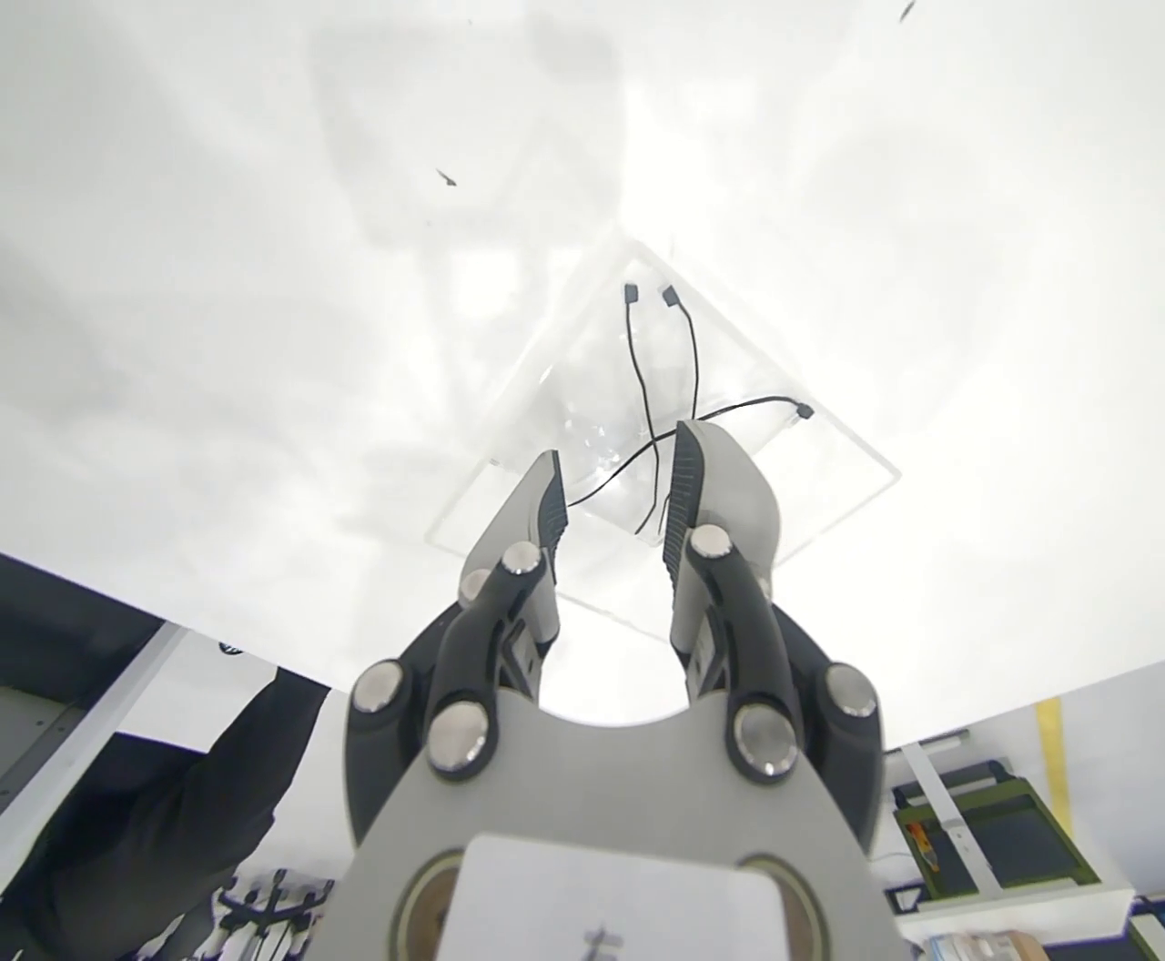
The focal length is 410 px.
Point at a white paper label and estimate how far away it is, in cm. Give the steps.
Location: (523, 899)
Opposite edges: (453, 897), (780, 897)
Span in the image = 780 - 453 = 327 px
Actual span: about 3.7 cm
Distance from the camera = focal length * actual span / span in the image = 410 * 3.7 / 327 = 4.6 cm
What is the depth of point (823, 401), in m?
0.143
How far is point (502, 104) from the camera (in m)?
0.095
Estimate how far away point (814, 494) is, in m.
0.168
